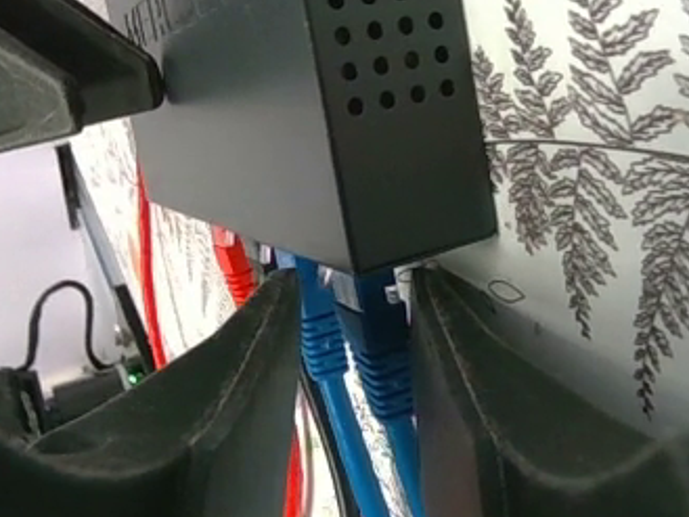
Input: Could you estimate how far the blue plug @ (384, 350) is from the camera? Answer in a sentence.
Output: It's roughly 148 millimetres from the lens.
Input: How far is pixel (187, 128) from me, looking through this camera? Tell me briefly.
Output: 187 millimetres or so.
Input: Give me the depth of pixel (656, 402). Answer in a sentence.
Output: Its depth is about 104 millimetres.
